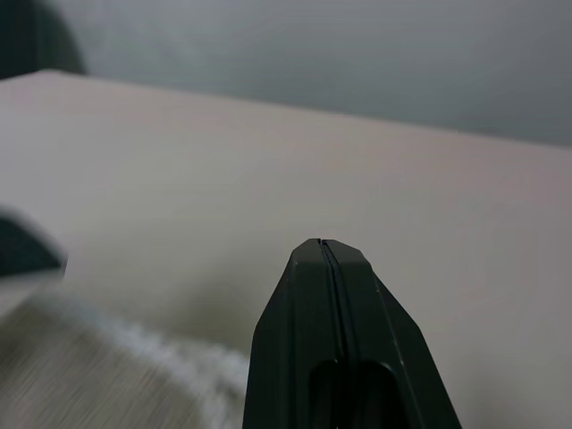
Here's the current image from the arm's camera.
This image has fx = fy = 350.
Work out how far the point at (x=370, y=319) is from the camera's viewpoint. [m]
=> 0.063
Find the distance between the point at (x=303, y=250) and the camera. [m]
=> 0.081
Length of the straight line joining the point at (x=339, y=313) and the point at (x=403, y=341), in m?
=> 0.012
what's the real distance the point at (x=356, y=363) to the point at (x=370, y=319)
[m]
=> 0.009
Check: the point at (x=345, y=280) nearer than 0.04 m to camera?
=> nope
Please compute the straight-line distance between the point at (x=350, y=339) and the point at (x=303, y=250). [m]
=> 0.026
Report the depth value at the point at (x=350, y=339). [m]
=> 0.059
